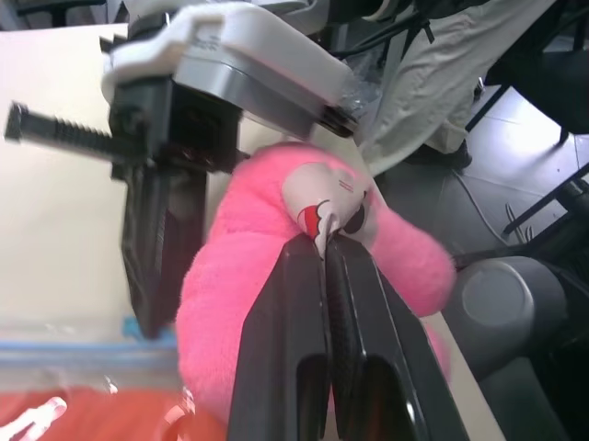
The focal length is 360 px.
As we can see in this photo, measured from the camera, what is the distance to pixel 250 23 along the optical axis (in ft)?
0.328

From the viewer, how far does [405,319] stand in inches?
2.56

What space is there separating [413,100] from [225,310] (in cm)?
102.8

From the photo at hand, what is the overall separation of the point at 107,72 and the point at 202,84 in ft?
0.155

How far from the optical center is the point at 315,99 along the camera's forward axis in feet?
0.409

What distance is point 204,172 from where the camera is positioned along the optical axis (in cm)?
14.2

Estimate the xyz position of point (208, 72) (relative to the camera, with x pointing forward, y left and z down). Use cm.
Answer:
(10.5, 2.5, -4.4)

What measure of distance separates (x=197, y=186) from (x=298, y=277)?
0.281 feet

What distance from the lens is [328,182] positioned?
0.327 ft

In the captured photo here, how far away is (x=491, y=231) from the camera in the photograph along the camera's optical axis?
1.098 metres

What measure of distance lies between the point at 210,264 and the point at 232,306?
0.017 meters

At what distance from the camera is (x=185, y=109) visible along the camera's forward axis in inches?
4.85

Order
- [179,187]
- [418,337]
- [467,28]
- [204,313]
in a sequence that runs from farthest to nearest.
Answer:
[467,28], [179,187], [204,313], [418,337]

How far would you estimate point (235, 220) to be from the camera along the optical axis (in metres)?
0.112

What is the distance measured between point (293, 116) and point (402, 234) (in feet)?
0.178

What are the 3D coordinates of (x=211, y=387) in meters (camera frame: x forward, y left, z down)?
(0.079, 0.018, 0.036)

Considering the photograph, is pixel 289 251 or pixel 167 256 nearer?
pixel 289 251

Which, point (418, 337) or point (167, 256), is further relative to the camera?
point (167, 256)

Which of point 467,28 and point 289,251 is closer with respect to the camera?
point 289,251

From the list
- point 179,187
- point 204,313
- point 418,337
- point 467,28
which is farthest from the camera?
point 467,28

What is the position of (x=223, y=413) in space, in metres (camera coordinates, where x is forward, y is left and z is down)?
(0.078, 0.015, 0.042)

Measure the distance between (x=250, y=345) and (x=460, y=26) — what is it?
1.040 m

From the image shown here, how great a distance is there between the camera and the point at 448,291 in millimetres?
118
